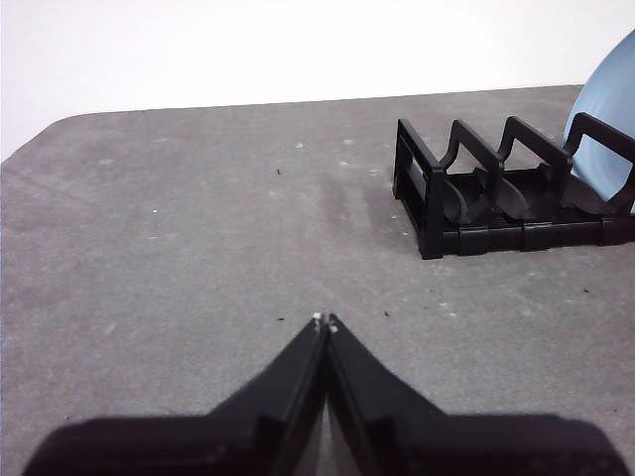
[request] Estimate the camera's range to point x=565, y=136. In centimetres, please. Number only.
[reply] 46.2
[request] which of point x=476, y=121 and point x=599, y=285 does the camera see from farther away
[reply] point x=476, y=121
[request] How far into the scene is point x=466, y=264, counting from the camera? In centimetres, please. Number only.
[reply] 36.0
